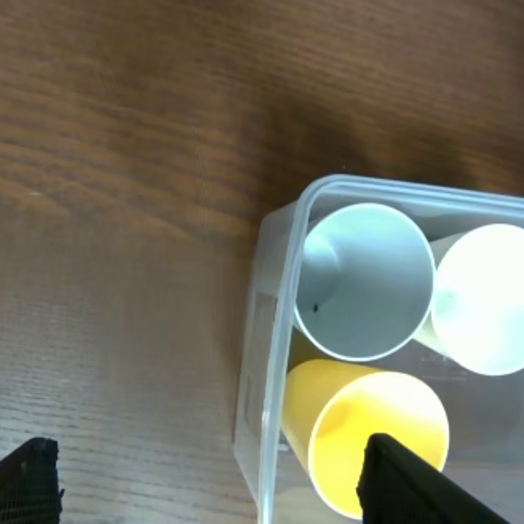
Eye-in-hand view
[INFO] gripper advance to level with the yellow cup at (398,404): 0.149 m.
[INFO] the white cup at (491,326) L/R: Right.
[INFO] the yellow cup at (398,404) left-right offset: Right 0.107 m.
